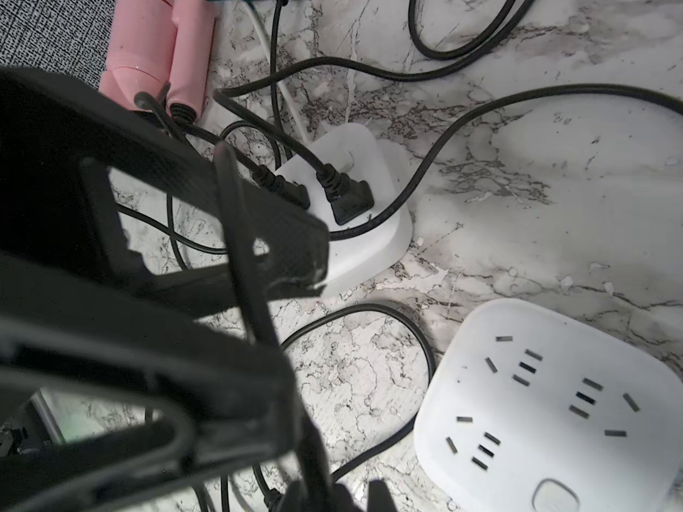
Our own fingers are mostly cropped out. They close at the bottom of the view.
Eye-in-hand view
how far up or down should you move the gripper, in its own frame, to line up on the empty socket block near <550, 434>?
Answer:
Down: 36 mm
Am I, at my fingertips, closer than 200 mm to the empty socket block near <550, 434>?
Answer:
Yes
